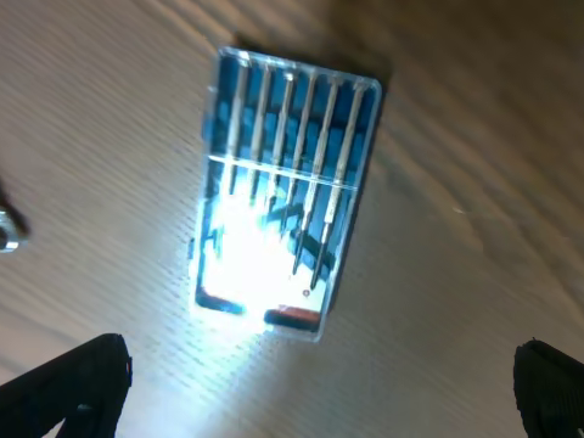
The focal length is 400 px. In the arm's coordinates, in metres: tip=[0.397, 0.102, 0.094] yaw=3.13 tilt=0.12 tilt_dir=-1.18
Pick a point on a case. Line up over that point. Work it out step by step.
Case: at (284, 194)
Spot straight below the gripper: (331, 218)
Gap right in the image ~ -0.023 m
Gap up in the image ~ 0.012 m
Image right, in the arm's axes = (cos(yaw), sin(yaw)) = (cos(3.13), sin(3.13)) = (-1.000, 0.012)
Image up, in the arm's axes = (-sin(yaw), cos(yaw)) = (-0.012, -1.000)
Move = gap right * image right + gap up * image up = -0.023 * (-1.000, 0.012) + 0.012 * (-0.012, -1.000) = (0.023, -0.012) m
Target = tip + move = (0.397, 0.102) + (0.023, -0.012) = (0.420, 0.090) m
Distance to move = sqrt(0.023**2 + (-0.012)**2) = 0.026 m
Lined up before the move (within 0.02 m)? 0.026 >= 0.02, so no
